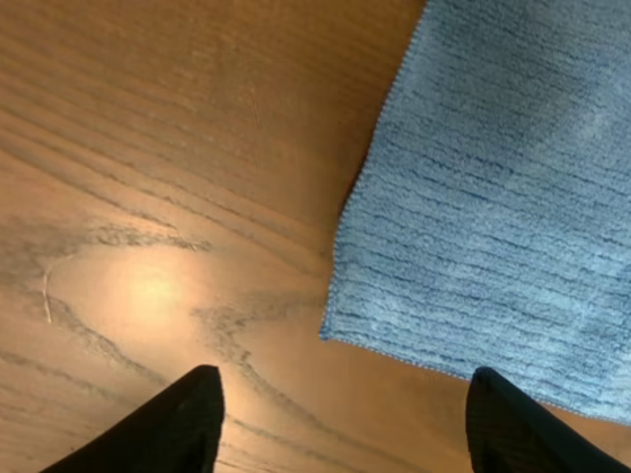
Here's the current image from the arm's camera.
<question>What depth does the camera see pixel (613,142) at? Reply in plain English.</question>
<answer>Somewhere near 182 mm.</answer>
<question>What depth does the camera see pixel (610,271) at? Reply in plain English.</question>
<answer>Somewhere near 194 mm.</answer>
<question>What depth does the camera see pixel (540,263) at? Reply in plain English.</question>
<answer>Somewhere near 191 mm.</answer>
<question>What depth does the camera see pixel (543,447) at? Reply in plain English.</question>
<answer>Somewhere near 59 mm.</answer>
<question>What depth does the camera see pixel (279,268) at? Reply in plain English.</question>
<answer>Somewhere near 186 mm.</answer>
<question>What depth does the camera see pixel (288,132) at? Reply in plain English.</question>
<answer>Somewhere near 175 mm.</answer>
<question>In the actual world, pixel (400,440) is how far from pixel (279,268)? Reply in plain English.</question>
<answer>Somewhere around 105 mm.</answer>
